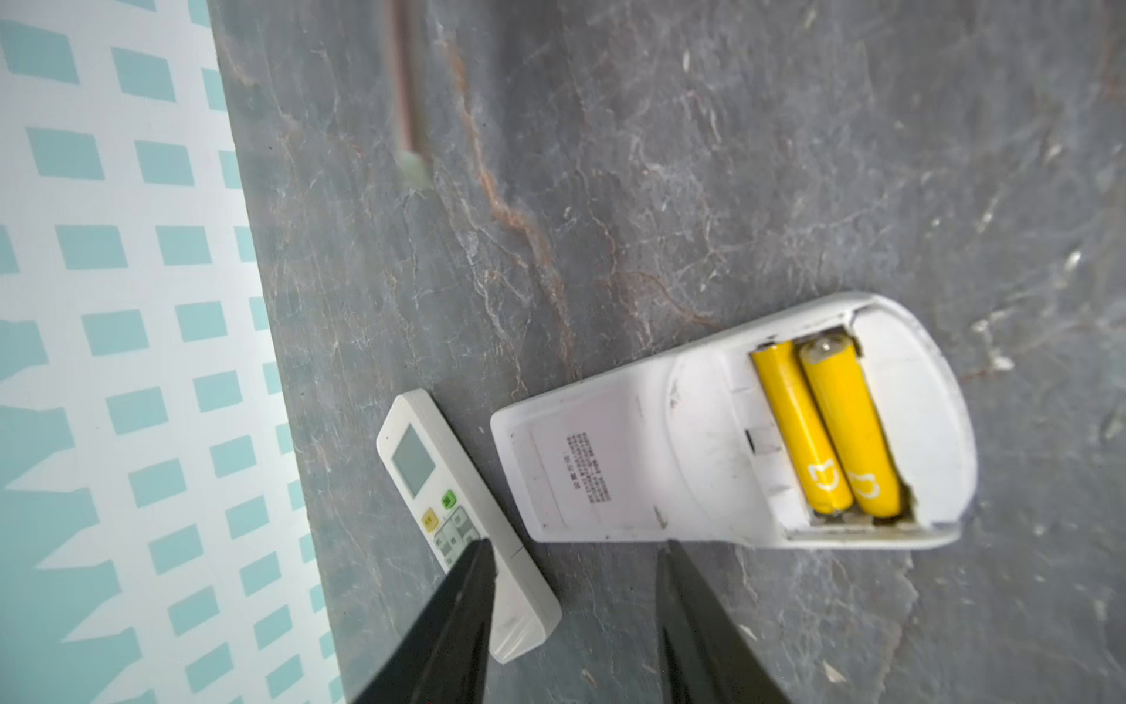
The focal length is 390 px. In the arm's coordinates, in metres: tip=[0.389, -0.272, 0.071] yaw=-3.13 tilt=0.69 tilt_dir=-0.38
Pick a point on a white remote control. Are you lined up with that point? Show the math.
White remote control: pixel (640, 464)
Spot straight below the gripper: (648, 481)
Offset right in the picture: about -0.004 m
Offset up in the picture: about 0.005 m
Picture right, in the arm's axes = (cos(yaw), sin(yaw)) = (cos(-3.13), sin(-3.13)) = (-1.000, -0.012)
Picture up, in the arm's axes = (-sin(yaw), cos(yaw)) = (0.012, -1.000)
Move = offset right * picture right + offset up * picture up = -0.004 * (-1.000, -0.012) + 0.005 * (0.012, -1.000) = (0.004, -0.005) m
New position = tip + move = (0.389, -0.272) + (0.004, -0.005) = (0.393, -0.277) m
Distance to move = sqrt(0.004^2 + (-0.005)^2) = 0.006 m
Lined up (within 0.02 m)? 0.006 < 0.02, so yes
